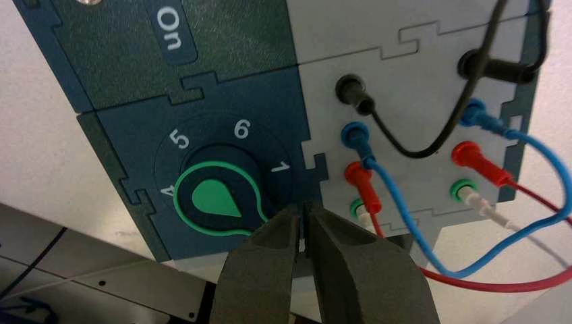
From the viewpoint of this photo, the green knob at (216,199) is 13.5 cm away.
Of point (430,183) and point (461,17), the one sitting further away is point (430,183).
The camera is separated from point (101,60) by 12.8 cm.
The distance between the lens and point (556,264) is 31.0 cm.
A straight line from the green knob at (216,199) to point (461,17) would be 13.5 cm long.
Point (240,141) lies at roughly 14.6 cm from the camera.
